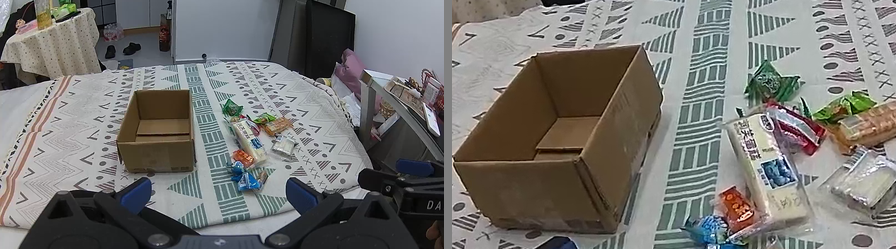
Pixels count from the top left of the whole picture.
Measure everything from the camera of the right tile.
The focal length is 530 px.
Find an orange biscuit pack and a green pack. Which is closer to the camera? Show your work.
Orange biscuit pack: at (878, 123), depth: about 53.1 cm
Green pack: at (772, 82), depth: about 61.7 cm
Comparison: 53.1 < 61.7
Answer: orange biscuit pack
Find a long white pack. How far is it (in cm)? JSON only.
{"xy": [768, 165], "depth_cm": 48.6}
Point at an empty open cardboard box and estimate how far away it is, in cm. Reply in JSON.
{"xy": [563, 141], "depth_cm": 61.6}
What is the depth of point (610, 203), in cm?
46.9
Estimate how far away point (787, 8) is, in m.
0.803
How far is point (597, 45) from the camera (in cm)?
83.4
